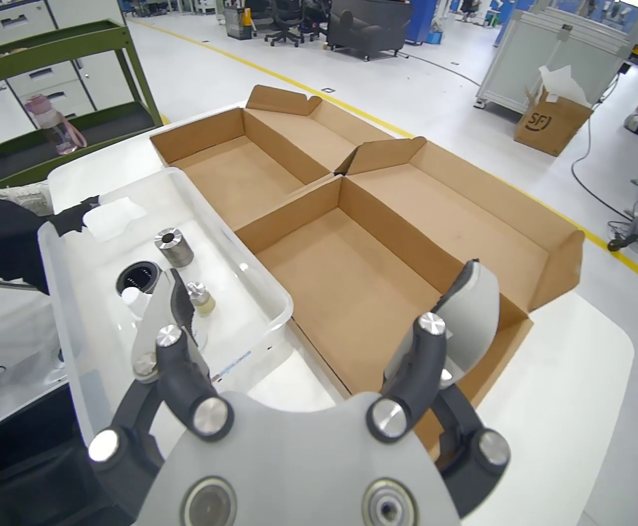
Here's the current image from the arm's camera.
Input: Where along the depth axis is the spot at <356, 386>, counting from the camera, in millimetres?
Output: 273 mm
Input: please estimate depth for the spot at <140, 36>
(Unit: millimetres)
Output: 3532 mm
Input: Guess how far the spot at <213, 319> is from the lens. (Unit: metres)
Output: 0.324 m
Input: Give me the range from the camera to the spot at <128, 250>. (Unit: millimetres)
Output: 381 mm
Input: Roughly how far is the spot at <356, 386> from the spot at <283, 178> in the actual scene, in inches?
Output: 15.5 in
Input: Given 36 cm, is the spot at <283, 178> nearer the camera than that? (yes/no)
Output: No
